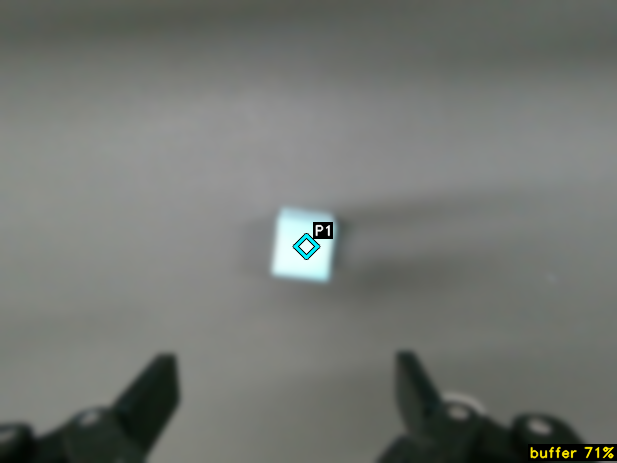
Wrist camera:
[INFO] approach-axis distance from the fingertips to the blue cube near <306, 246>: 21 cm
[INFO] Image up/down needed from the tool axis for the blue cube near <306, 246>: up
